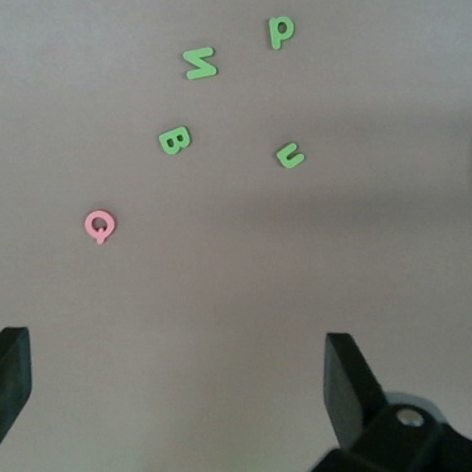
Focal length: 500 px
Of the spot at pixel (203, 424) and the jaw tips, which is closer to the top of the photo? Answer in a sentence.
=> The jaw tips are nearer the top of the photo than the spot at pixel (203, 424).
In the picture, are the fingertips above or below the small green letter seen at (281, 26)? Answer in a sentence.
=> The fingertips appear below the small green letter seen at (281, 26) in the picture.
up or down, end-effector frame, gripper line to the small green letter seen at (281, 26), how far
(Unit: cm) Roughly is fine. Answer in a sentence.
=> From the hand camera's perspective, the small green letter seen at (281, 26) is offset from the gripper centerline by 18 cm up.
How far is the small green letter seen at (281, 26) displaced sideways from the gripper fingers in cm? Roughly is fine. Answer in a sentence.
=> The off-center distance of the small green letter seen at (281, 26) from the gripper centerline is 9 cm to the right.
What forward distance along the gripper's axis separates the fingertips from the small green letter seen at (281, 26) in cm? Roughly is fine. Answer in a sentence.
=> The axial distance from the jaws to the small green letter seen at (281, 26) is 39 cm.
